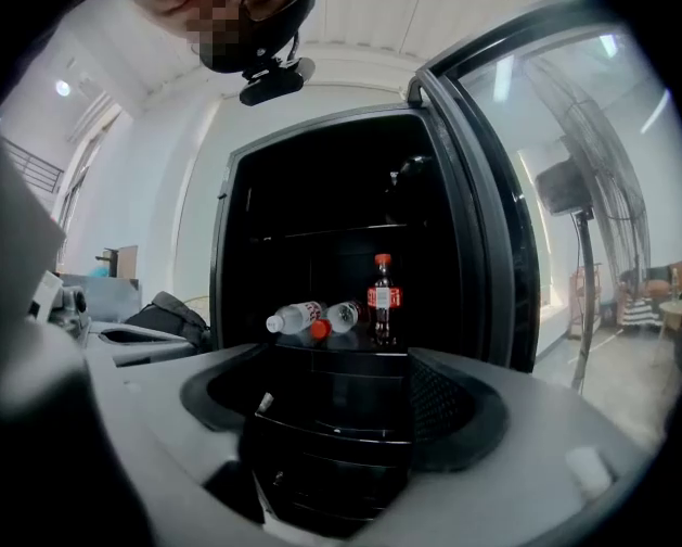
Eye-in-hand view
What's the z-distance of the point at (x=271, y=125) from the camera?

approximately 34.7 inches

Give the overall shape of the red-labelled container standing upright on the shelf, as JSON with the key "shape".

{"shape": "roughly cylindrical, narrowing to a neck at the top"}

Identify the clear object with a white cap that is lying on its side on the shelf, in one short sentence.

It is a plastic bottle.

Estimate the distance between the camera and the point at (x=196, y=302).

approximately 25.1 inches

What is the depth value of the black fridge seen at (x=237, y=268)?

approximately 9.9 inches

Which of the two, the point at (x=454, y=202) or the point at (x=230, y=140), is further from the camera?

the point at (x=230, y=140)

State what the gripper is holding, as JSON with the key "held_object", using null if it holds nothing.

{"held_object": null}

